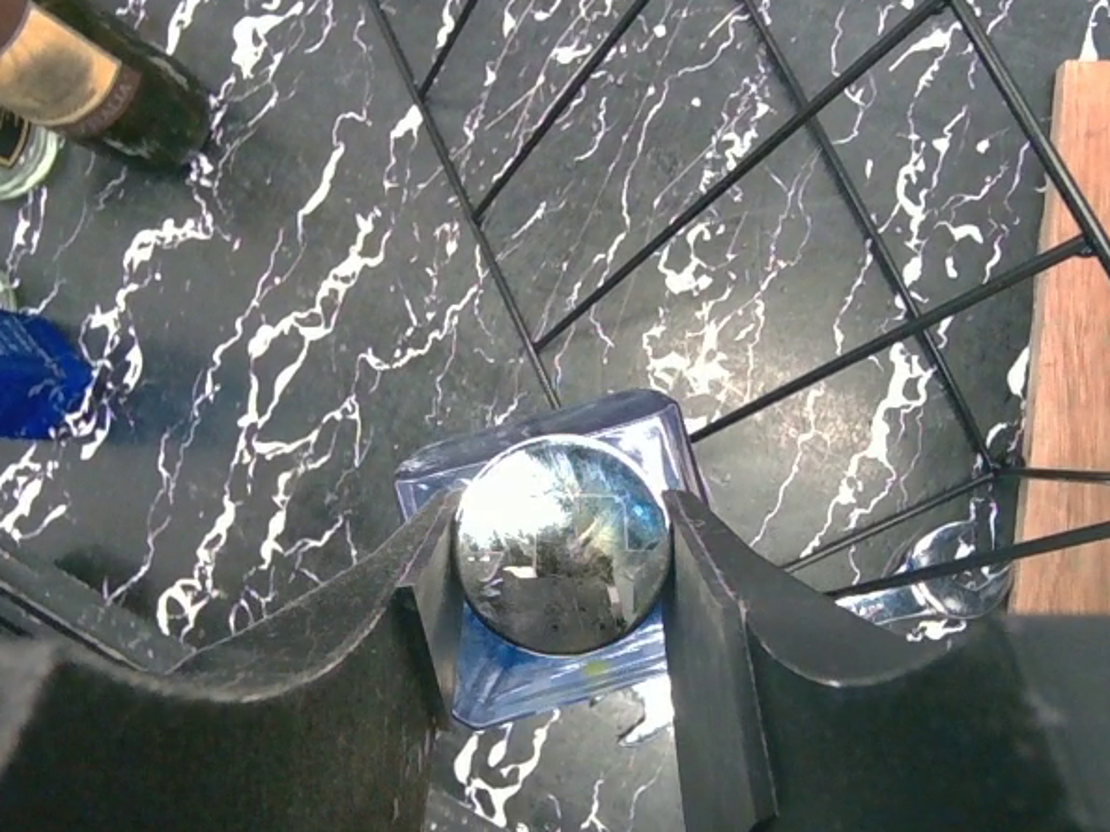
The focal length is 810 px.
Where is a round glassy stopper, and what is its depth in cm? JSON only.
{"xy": [557, 539], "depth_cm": 12.1}
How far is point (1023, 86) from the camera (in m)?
0.428
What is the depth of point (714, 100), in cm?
45.6
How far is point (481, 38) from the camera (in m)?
0.483
